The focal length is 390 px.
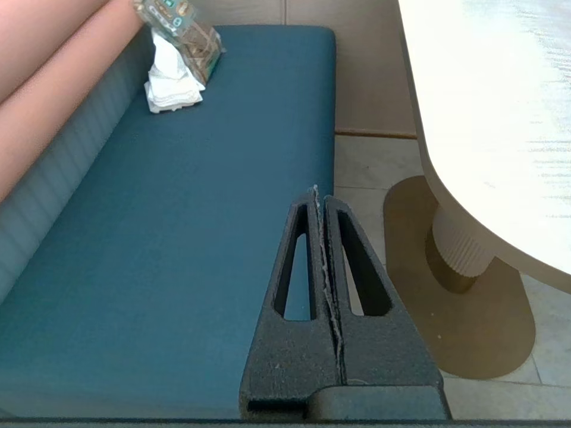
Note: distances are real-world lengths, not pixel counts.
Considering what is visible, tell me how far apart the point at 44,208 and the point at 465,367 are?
3.506 feet

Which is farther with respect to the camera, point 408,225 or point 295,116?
point 408,225

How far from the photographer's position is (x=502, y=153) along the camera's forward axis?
0.39 m

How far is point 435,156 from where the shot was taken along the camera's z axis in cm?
38.9

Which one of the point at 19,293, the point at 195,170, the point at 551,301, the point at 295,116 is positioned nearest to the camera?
the point at 19,293

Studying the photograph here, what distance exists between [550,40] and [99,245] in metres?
0.81

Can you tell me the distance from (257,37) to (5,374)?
1.14 meters

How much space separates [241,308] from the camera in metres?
0.62

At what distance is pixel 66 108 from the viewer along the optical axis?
71.9 centimetres

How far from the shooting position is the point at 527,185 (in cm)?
36.0

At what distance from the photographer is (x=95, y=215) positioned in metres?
0.77

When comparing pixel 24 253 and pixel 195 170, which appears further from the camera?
pixel 195 170

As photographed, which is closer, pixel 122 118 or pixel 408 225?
pixel 122 118

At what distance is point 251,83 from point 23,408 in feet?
2.92

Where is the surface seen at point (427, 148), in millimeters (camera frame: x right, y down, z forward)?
(146, -67, 398)

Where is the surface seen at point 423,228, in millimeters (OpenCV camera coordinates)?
(474, 50, 1332)

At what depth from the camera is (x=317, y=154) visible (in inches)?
34.61

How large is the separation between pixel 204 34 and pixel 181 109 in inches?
9.79

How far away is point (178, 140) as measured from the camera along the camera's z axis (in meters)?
0.92

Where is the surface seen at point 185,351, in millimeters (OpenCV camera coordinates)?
(-148, 205, 577)

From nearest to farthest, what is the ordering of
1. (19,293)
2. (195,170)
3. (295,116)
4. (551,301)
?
(19,293)
(195,170)
(295,116)
(551,301)

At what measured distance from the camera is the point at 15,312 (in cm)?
63.3

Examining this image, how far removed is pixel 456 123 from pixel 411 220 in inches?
38.32
